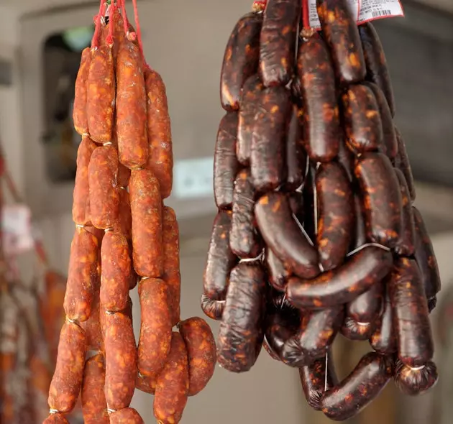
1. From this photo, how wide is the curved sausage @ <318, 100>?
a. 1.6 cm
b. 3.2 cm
b
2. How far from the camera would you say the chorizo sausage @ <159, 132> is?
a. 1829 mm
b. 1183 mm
b
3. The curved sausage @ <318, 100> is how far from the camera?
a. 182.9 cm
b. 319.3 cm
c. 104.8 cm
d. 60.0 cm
c
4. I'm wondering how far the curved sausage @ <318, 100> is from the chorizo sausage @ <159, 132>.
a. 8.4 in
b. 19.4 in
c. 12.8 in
a
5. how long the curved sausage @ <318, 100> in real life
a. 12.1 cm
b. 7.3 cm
a
